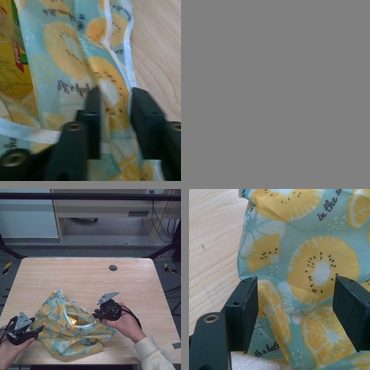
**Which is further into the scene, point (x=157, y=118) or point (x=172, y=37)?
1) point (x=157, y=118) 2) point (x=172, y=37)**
2

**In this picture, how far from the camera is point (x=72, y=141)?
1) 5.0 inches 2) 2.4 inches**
2

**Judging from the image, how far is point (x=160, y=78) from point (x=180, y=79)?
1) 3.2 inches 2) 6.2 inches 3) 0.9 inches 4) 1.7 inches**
3

